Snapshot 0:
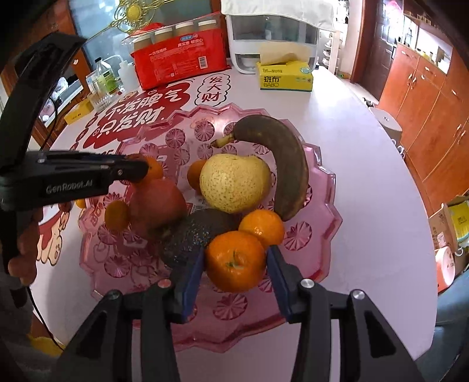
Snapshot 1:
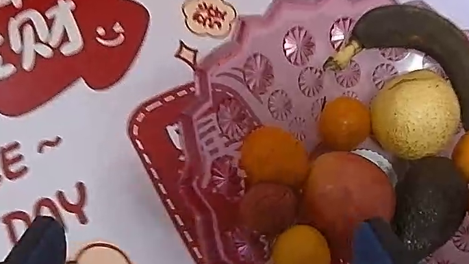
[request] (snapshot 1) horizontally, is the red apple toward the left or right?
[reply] right
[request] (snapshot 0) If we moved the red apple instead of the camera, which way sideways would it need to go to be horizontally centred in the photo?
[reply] right
